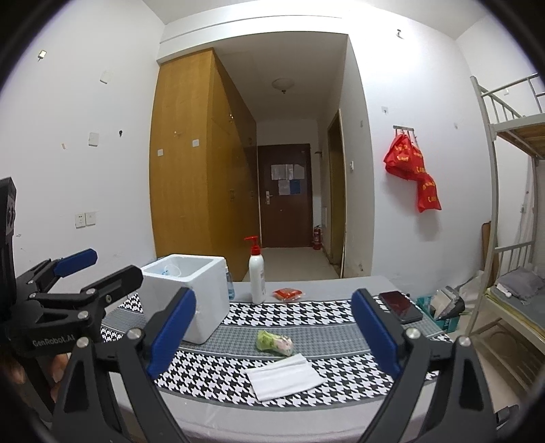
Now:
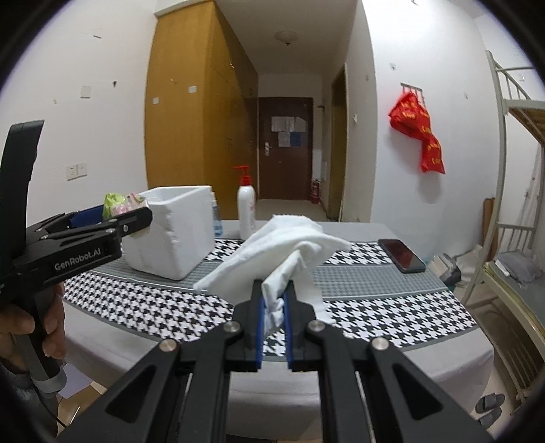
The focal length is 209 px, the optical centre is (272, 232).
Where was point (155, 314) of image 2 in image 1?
[183, 375]
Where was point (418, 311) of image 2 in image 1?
hidden
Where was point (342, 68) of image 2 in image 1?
[337, 114]
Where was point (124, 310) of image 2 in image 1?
hidden
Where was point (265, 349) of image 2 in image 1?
[284, 402]
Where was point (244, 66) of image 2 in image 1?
[243, 115]
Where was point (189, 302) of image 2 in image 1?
[213, 364]
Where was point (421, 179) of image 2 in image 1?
[419, 219]
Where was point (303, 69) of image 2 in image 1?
[299, 115]
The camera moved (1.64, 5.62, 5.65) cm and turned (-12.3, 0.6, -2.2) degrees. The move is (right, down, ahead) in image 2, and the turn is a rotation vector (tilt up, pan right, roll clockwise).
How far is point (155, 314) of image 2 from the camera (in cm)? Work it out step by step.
Match in image 1: (183, 375)
Lens distortion: too large to triangulate
Estimated depth ≈ 29.7 cm
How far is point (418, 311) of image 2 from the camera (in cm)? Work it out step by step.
Match in image 1: hidden, so can't triangulate
Estimated depth ≈ 28.6 cm
